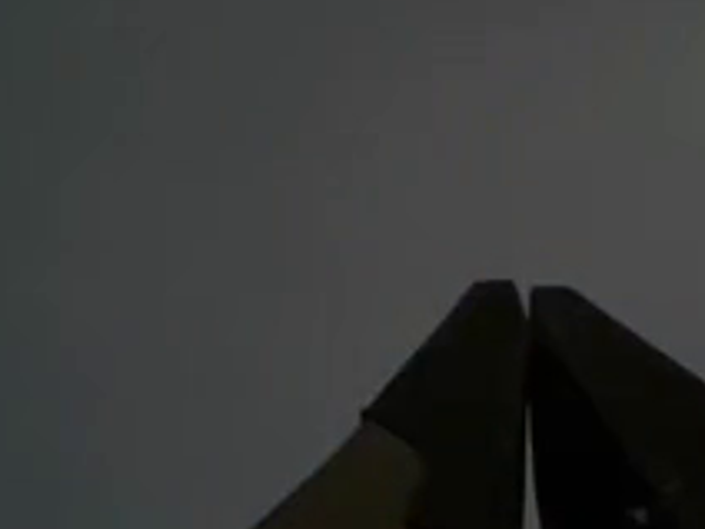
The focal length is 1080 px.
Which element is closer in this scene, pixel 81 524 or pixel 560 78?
pixel 81 524

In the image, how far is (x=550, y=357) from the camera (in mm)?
91

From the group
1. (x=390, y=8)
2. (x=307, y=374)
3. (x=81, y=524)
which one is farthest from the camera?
(x=390, y=8)

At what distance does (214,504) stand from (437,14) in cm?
15.7

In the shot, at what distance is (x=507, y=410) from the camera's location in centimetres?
7.9

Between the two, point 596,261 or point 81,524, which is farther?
point 596,261

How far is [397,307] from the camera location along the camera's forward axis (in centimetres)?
27.4

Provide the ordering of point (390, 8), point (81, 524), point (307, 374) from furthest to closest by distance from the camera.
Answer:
point (390, 8)
point (307, 374)
point (81, 524)

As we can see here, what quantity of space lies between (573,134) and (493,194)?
4.6 centimetres

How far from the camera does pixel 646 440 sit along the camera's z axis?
73 millimetres

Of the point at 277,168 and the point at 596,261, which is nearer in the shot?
the point at 277,168

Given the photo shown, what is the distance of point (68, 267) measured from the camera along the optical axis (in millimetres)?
227

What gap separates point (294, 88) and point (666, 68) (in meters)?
0.166

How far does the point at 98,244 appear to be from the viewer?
23.2 centimetres

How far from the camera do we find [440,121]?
30.2cm

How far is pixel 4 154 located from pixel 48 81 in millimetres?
20

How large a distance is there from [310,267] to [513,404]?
0.183m

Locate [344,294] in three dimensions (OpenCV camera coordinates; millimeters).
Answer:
(-1, 7, 266)

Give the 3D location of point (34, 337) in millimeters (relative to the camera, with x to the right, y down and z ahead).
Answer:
(-62, 14, 219)

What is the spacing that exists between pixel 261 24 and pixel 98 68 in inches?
1.90

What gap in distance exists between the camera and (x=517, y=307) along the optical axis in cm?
10.1

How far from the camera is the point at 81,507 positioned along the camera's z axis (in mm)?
216

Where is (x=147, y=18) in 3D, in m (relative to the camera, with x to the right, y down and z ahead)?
(-0.048, -0.058, 0.254)
